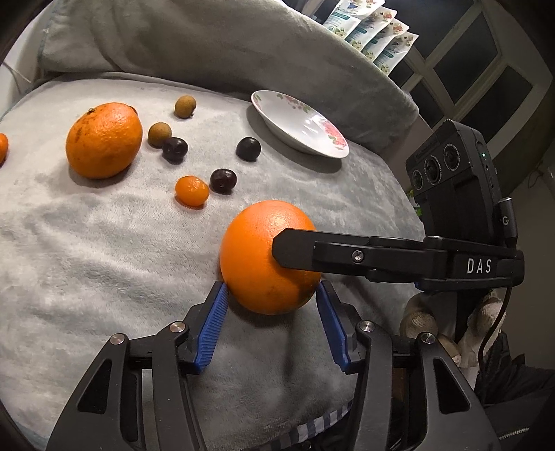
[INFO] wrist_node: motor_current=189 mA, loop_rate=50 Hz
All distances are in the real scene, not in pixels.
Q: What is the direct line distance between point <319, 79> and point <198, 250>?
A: Around 37.2 centimeters
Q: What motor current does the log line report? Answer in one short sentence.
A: The log line reports a motor current of 189 mA.
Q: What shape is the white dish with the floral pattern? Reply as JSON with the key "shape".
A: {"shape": "round"}
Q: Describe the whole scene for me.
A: A wide-angle view shows a surface covered in soft grey fabric, with orange fruits, small dark and brown round items and a white floral plate spread over it. A black gripper with blue fingertips reaches in from the bottom, and another black device marked DAS comes in from the right. A few white packets with green print stand at the top, near a window-like frame.
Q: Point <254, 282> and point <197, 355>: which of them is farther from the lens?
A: Point <254, 282>
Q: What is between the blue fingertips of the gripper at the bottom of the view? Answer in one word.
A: Orange
